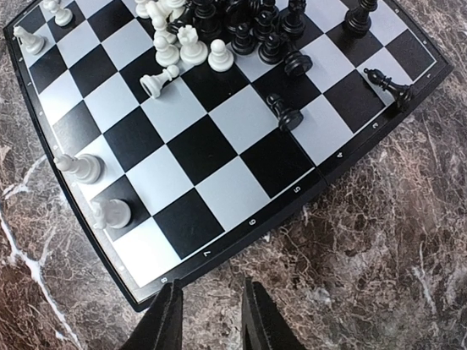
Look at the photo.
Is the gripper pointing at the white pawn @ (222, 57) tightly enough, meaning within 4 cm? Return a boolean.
false

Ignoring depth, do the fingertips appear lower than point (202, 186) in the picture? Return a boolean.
True.

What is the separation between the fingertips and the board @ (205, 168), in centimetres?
roughly 8.5 cm

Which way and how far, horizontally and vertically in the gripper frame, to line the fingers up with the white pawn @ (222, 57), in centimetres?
0.6 cm right and 6.3 cm up.

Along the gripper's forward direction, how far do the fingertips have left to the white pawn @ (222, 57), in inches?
4.5 in forward.

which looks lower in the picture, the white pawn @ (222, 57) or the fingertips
The fingertips.

